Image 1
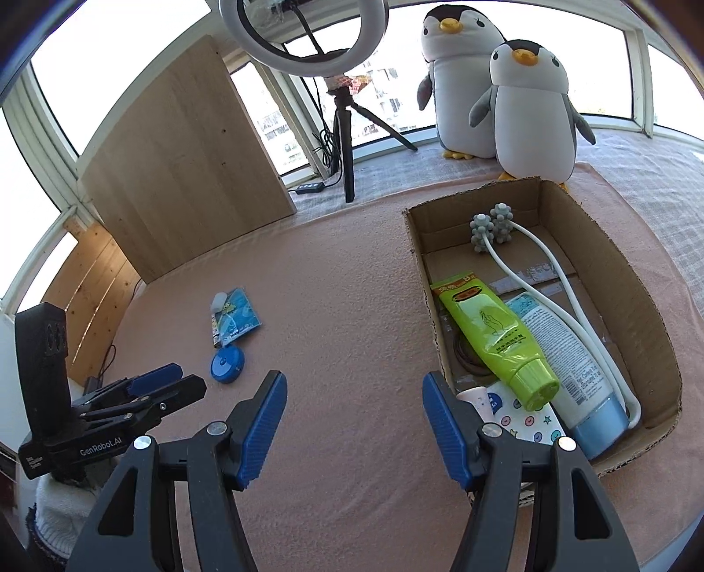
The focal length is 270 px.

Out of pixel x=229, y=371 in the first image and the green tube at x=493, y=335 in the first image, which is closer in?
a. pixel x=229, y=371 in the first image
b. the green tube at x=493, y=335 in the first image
b
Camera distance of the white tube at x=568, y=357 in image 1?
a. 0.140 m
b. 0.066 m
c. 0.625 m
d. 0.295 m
a
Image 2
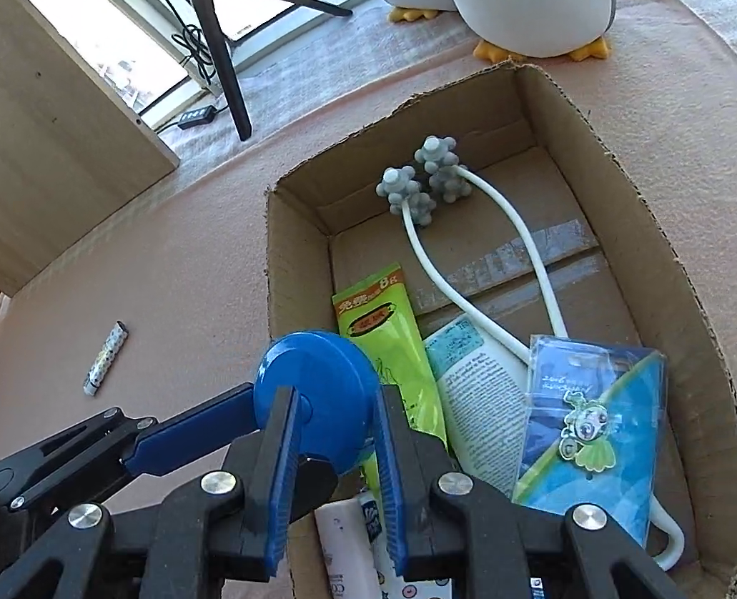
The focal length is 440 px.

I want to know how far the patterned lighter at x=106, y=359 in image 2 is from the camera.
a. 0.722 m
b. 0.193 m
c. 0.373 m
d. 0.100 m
c
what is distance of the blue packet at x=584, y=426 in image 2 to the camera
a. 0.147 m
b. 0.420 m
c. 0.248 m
a
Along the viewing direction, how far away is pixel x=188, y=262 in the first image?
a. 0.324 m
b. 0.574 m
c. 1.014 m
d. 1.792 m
b
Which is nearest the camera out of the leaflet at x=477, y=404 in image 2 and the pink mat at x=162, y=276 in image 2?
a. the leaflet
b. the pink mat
a
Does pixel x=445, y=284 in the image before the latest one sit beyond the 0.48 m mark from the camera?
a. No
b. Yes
a
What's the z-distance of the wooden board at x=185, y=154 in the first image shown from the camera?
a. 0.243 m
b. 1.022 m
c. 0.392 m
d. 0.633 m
c
